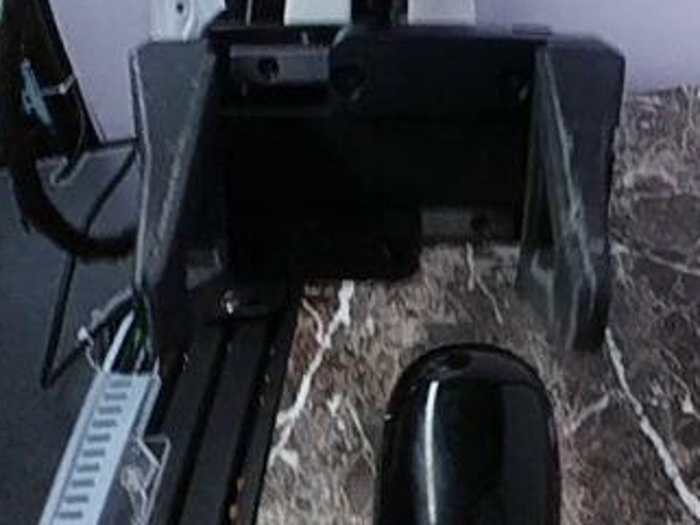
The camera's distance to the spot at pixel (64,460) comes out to 16.0 inches.
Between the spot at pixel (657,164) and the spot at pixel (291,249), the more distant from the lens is the spot at pixel (657,164).
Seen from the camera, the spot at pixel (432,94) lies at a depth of 7.0 inches.
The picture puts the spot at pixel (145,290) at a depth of 4.7 inches.
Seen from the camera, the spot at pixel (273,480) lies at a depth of 14.6 inches.
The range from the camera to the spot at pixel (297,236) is 7.8 inches.
